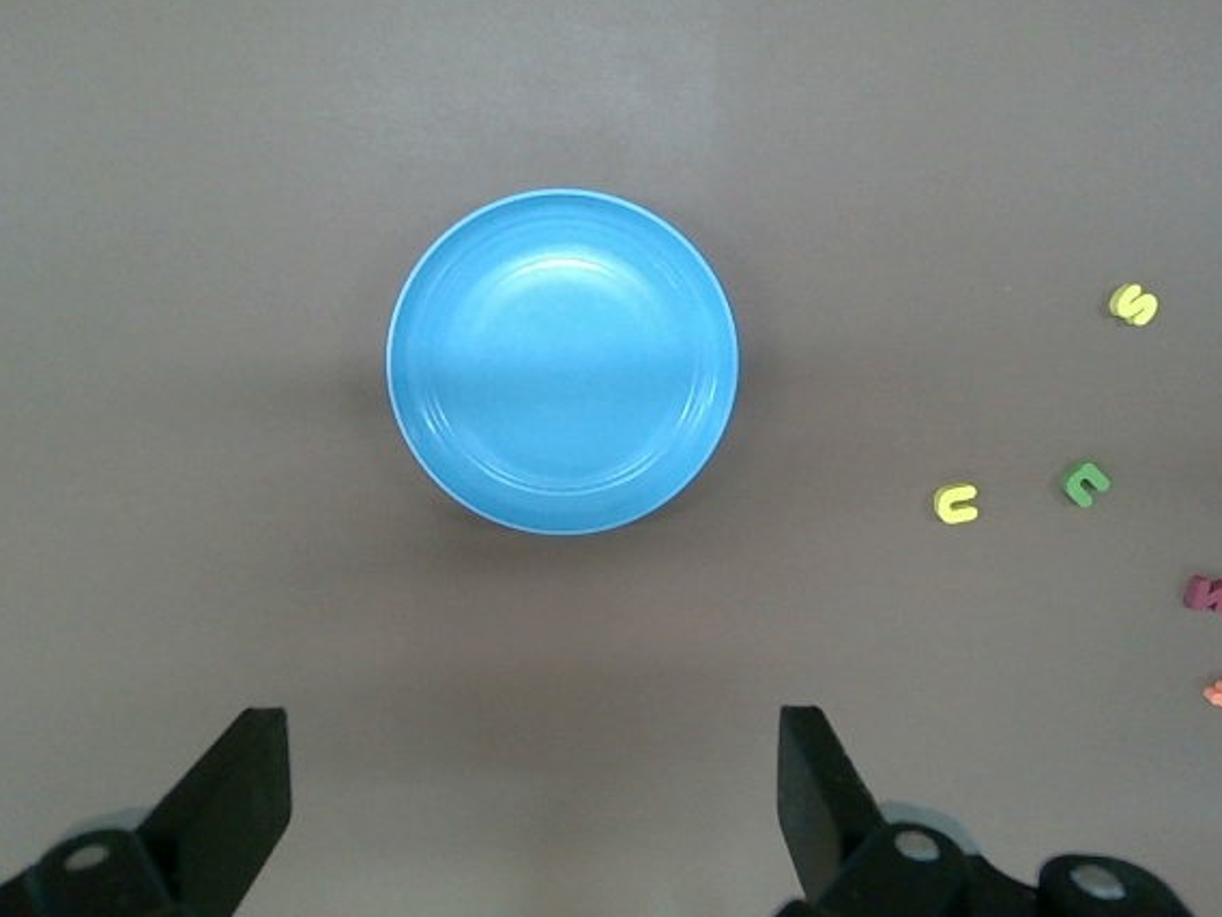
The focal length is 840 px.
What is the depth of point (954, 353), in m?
0.500
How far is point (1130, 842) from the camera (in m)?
0.586
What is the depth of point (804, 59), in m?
0.457
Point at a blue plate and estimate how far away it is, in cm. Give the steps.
Position in the image: (565, 353)
Edges: (440, 240), (684, 485)
Span in pixels = sqrt((684 - 440)^2 + (485 - 240)^2) = 346 px
True span ≈ 19.6 cm
Distance = focal length * true span / span in pixels = 840 * 19.6 / 346 = 47.6 cm
